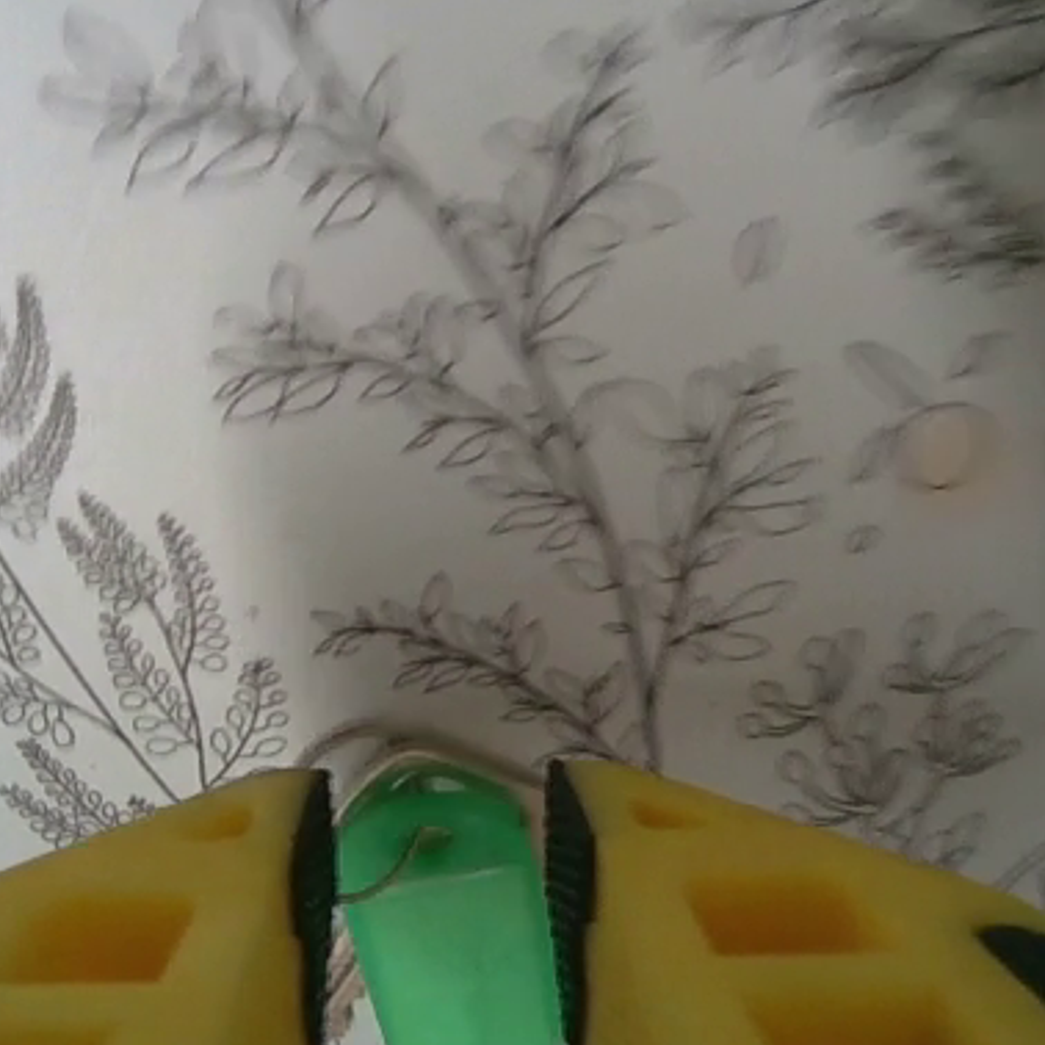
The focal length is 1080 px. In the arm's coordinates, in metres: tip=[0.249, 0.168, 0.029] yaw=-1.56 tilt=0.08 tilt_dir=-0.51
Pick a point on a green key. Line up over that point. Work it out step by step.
Green key: pixel (443, 919)
Going straight down, the gripper lands at: (430, 680)
Error right in the image: about 0.001 m
Error up in the image: about -0.028 m
Image right, in the arm's axes = (cos(yaw), sin(yaw)) = (cos(-1.56), sin(-1.56)) = (0.011, -1.000)
Image up, in the arm's axes = (-sin(yaw), cos(yaw)) = (1.000, 0.011)
Move = error right * image right + error up * image up = 0.001 * (0.011, -1.000) + (-0.028) * (1.000, 0.011) = (-0.028, -0.001) m
New position = tip + move = (0.249, 0.168) + (-0.028, -0.001) = (0.221, 0.167) m
Length of the move = sqrt((-0.028)^2 + (-0.001)^2) = 0.028 m
Lined up to begin with (within 0.02 m)? 0.028 >= 0.02, so no
